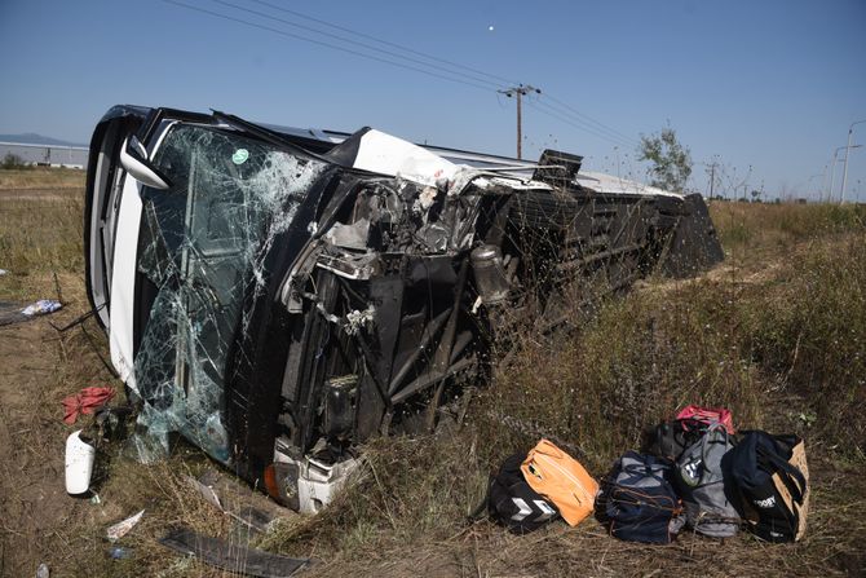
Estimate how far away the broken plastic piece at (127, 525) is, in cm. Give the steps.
Edge pixels: (105, 536), (144, 514)
Actual size ≈ 25.2 cm
Size in the image = √((144 - 105)² + (536 - 514)²) = 45 px
Focal length ≈ 550 px
Depth = focal length · actual size / size in the image = 550 · 25.2 / 45 = 308.0 cm
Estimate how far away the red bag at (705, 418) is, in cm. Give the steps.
Edge pixels: (675, 416), (733, 423)
Actual size ≈ 32.4 cm
Size in the image = √((733 - 675)² + (423 - 416)²) = 58 px
Depth = focal length · actual size / size in the image = 550 · 32.4 / 58 = 307.2 cm
